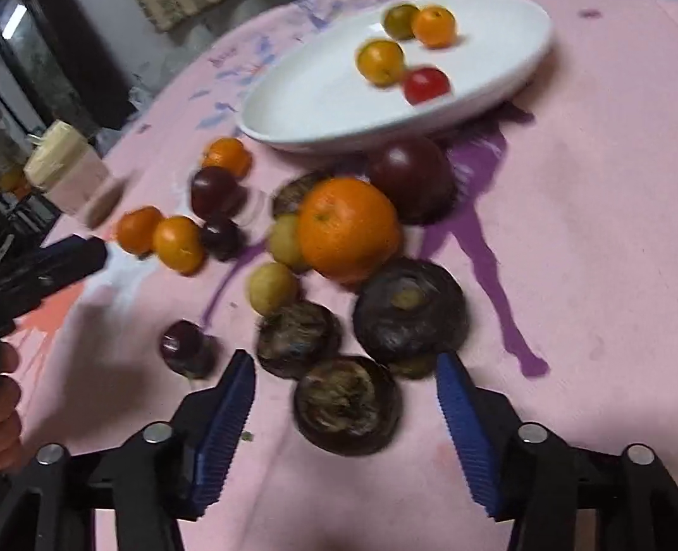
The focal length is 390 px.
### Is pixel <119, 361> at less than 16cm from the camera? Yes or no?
No

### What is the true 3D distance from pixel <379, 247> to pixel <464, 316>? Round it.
5cm

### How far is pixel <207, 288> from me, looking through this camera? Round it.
22cm

